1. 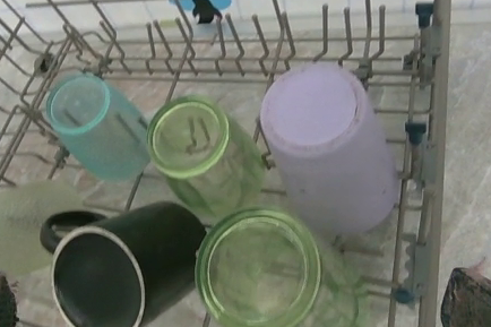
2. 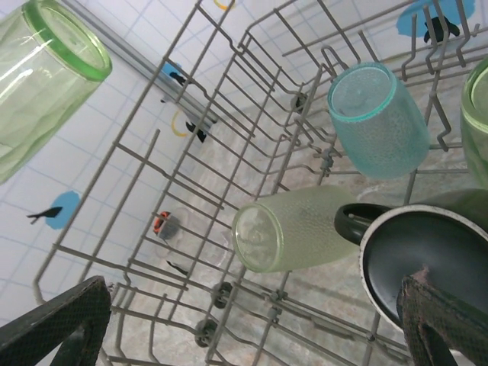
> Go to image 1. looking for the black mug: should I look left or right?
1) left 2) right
1
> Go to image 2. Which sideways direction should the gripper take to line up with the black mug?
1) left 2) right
2
